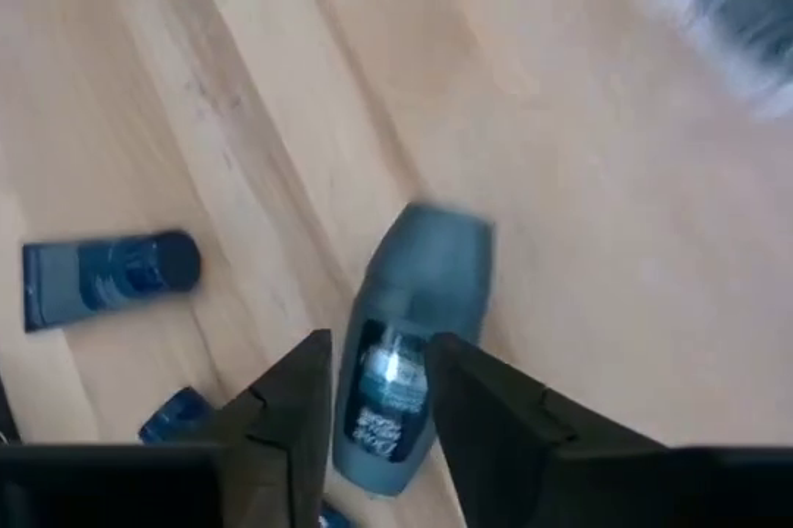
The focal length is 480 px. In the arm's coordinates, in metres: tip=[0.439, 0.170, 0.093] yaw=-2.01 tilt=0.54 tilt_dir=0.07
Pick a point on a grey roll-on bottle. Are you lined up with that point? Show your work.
Grey roll-on bottle: pixel (422, 299)
Where the gripper would land: (407, 338)
Offset right in the picture: about 0.006 m
Offset up in the picture: about 0.013 m
Picture right, in the arm's axes = (cos(yaw), sin(yaw)) = (cos(-2.01), sin(-2.01)) = (-0.425, -0.905)
Picture up, in the arm's axes = (-sin(yaw), cos(yaw)) = (0.905, -0.425)
Move = offset right * picture right + offset up * picture up = 0.006 * (-0.425, -0.905) + 0.013 * (0.905, -0.425) = (0.009, -0.011) m
Goal = tip + move = (0.439, 0.170) + (0.009, -0.011) = (0.448, 0.159) m
Length of the move = sqrt(0.009^2 + (-0.011)^2) = 0.014 m
Lined up (within 0.02 m)? 0.014 < 0.02, so yes
